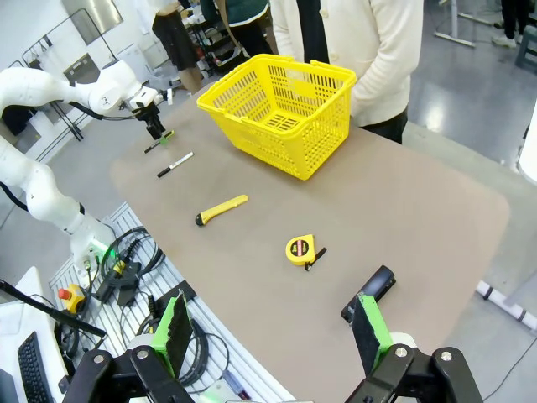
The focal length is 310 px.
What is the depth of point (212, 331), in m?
0.73
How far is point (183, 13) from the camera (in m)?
2.31
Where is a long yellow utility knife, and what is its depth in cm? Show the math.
Location: (202, 218)
Endpoints: (195, 222), (245, 195)
Size in pixels = sqrt((245 - 195)**2 + (222 - 195)**2) = 57 px
Real size ~ 14.2 cm
Depth = focal length * real size / size in pixels = 310 * 14.2 / 57 = 77.2 cm
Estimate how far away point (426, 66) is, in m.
2.34
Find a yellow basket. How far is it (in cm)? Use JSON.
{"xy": [280, 108], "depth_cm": 91.1}
